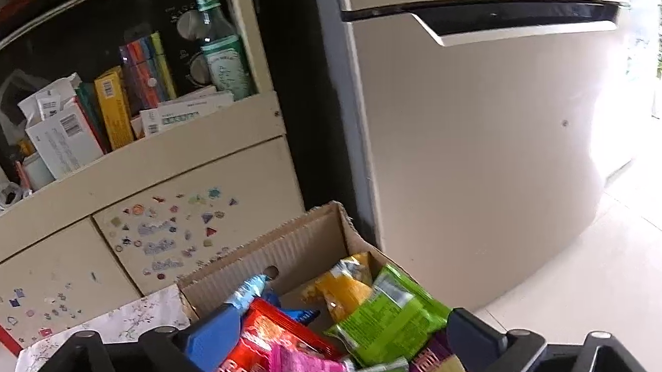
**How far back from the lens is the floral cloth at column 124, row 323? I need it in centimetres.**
about 43.5 centimetres

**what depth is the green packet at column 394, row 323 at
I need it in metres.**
about 0.285 metres

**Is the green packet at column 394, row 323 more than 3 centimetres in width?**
yes

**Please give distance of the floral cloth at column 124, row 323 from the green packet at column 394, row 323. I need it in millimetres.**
about 380 millimetres

